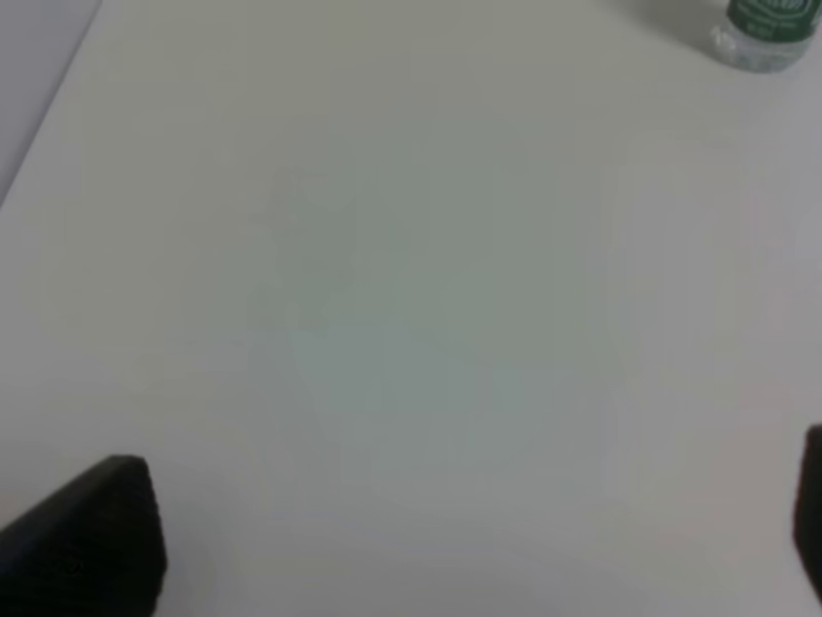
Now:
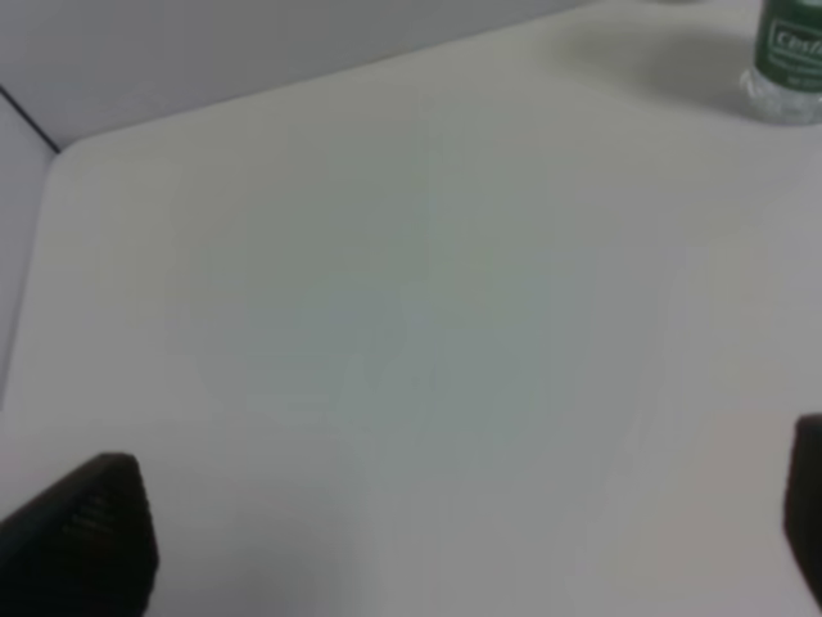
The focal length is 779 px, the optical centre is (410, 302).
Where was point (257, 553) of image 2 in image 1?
[289, 229]
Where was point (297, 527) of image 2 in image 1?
[322, 222]
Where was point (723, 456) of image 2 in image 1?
[637, 244]
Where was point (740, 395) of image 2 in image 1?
[659, 215]
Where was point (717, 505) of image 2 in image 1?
[625, 268]
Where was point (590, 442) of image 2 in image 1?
[547, 219]
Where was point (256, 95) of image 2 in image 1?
out of view
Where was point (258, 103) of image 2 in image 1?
out of view
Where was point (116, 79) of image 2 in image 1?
out of view
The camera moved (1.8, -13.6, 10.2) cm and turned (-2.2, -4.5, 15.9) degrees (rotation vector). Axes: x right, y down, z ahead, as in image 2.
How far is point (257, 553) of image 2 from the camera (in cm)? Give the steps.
In image 1: (289, 229)
Lens distortion: small
With the camera's turn undone = (289, 229) rotated by (2.2, 4.5, -15.9) degrees = (331, 227)
Disparity in y = 227 - 553 = -326 px
Pixels from centre = 227 - 302 = -75 px
Depth = (focal length · move down - pixels from centre · move ahead) / disparity = (779 · (-13.6) - (-75) · 10.2) / (-326) = (-10594.4 - (-765)) / (-326) = -9829.4 / (-326) = 30.2 cm
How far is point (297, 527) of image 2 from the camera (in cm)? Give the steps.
In image 1: (322, 222)
Lens distortion: small
With the camera's turn undone = (322, 222) rotated by (2.2, 4.5, -15.9) degrees = (360, 211)
Disparity in y = 211 - 527 = -316 px
Pixels from centre = 211 - 302 = -91 px
Depth = (focal length · move down - pixels from centre · move ahead) / disparity = (779 · (-13.6) - (-91) · 10.2) / (-316) = (-10594.4 - (-928.2)) / (-316) = -9666.2 / (-316) = 30.6 cm
